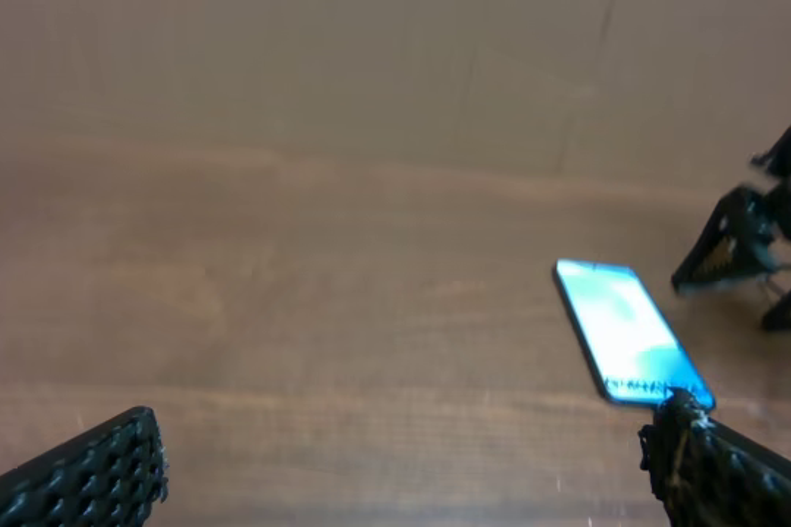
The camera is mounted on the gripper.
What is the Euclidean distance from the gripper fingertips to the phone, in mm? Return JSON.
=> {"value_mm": 299}
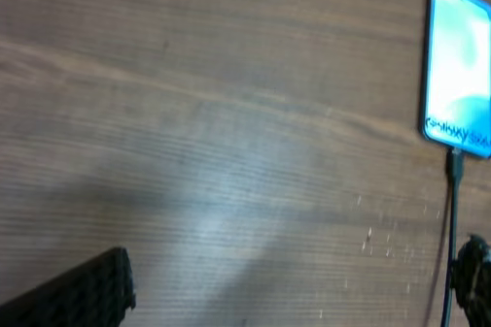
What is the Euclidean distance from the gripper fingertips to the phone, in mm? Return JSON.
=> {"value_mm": 223}
